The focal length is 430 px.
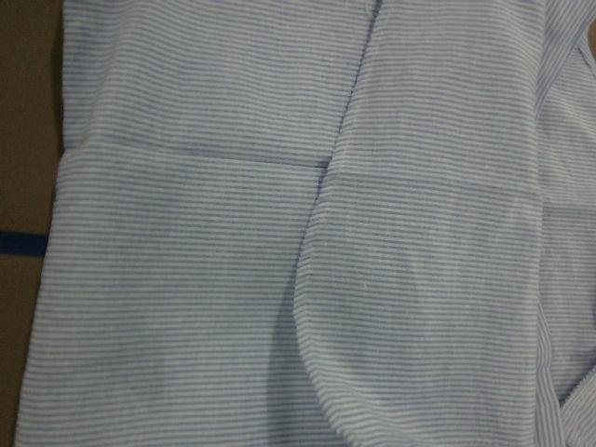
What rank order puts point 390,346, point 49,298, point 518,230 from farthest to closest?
point 518,230 > point 390,346 > point 49,298

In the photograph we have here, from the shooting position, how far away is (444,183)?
220 mm

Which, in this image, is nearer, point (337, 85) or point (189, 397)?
point (189, 397)

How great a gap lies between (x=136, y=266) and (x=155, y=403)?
5.7cm

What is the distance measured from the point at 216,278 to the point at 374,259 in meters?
0.07

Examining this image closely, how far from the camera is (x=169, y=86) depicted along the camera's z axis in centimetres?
18.9

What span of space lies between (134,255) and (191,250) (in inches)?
0.91

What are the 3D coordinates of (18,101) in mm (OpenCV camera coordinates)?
(-125, -54, 190)

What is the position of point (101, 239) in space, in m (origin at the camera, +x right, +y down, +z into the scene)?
(-0.081, 0.007, 0.177)

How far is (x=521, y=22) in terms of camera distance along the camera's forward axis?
237 mm

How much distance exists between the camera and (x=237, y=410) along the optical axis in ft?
0.61

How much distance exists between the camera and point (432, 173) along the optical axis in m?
0.22

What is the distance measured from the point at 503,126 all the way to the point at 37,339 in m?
0.24

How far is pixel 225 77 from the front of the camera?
0.19 meters

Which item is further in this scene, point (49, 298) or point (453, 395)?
point (453, 395)

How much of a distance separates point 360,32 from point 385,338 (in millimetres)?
151

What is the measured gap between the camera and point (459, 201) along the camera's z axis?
223mm

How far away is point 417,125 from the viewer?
8.47 inches

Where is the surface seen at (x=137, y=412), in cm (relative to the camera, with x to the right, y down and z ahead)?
(-6.6, 7.7, 17.4)

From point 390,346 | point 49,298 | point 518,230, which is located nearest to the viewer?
point 49,298

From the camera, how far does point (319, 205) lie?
0.20 m

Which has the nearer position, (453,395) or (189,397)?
(189,397)

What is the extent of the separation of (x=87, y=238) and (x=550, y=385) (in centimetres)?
24.6
